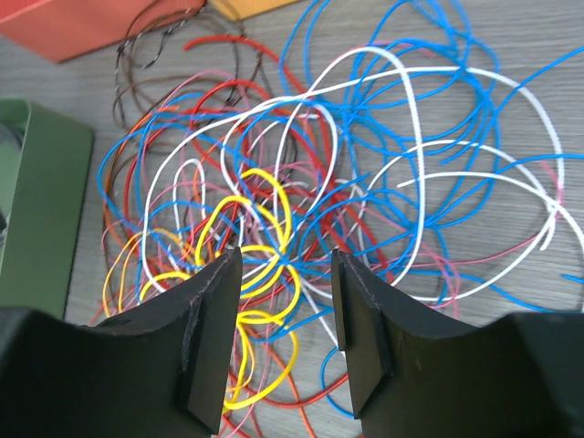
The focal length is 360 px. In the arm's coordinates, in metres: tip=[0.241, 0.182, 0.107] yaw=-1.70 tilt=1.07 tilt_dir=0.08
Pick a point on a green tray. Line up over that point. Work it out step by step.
Green tray: pixel (43, 178)
Where the gripper would land: (337, 266)
Offset right in the picture: about -0.219 m
Offset up in the picture: about 0.065 m
Picture right, in the arm's axes = (cos(yaw), sin(yaw)) = (cos(-1.70), sin(-1.70)) = (-0.129, -0.992)
Picture up, in the arm's axes = (-sin(yaw), cos(yaw)) = (0.992, -0.129)
Move = offset right * picture right + offset up * picture up = -0.219 * (-0.129, -0.992) + 0.065 * (0.992, -0.129) = (0.093, 0.209) m
New position = tip + move = (0.241, 0.182) + (0.093, 0.209) = (0.334, 0.391) m
Length of the move = sqrt(0.093^2 + 0.209^2) = 0.229 m
Lined up before the move (within 0.02 m)? 0.229 >= 0.02, so no
